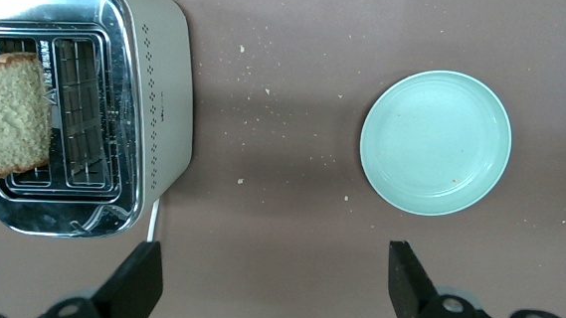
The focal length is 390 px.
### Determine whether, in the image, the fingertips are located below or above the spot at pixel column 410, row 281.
Above

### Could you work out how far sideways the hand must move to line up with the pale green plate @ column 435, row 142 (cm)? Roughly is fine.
19 centimetres right

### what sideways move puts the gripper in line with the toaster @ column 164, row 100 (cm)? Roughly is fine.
14 centimetres left

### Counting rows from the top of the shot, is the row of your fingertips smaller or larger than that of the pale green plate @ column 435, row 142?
Larger

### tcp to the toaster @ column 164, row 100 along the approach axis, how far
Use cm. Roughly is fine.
Approx. 25 centimetres

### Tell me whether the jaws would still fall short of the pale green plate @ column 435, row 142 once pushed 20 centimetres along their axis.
Yes

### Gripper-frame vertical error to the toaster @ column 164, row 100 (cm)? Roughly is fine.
4 centimetres up

